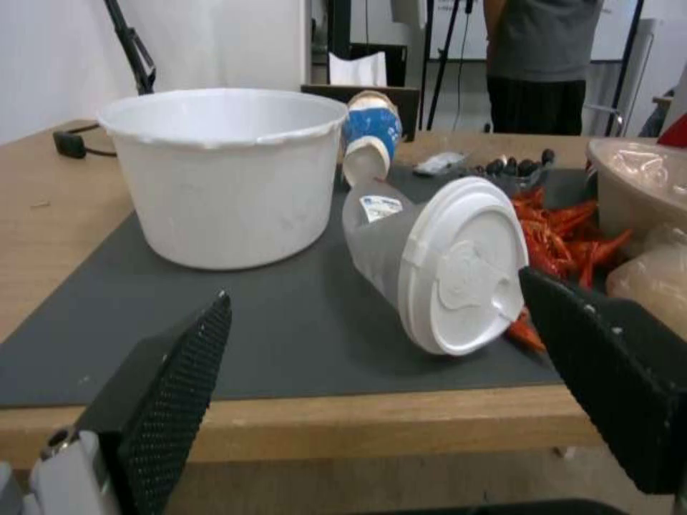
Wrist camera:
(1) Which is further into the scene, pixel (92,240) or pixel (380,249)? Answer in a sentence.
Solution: Pixel (92,240) lies farther out.
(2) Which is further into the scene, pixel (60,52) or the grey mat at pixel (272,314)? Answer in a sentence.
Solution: Pixel (60,52) lies farther out.
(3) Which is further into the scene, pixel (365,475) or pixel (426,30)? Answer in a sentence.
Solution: Pixel (426,30) lies farther out.
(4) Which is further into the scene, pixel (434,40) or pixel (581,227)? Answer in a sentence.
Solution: Pixel (434,40) lies farther out.
